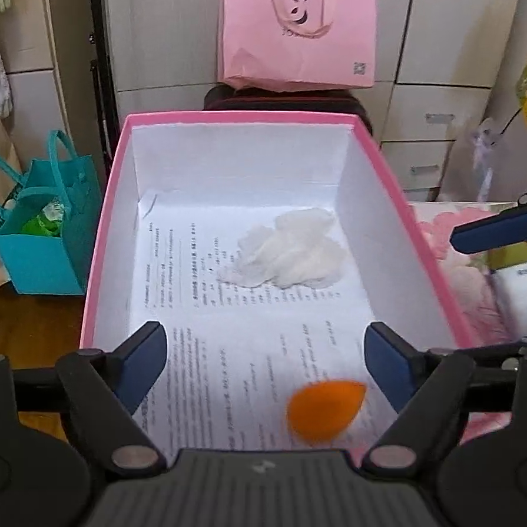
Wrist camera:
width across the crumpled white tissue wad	9.9 centimeters
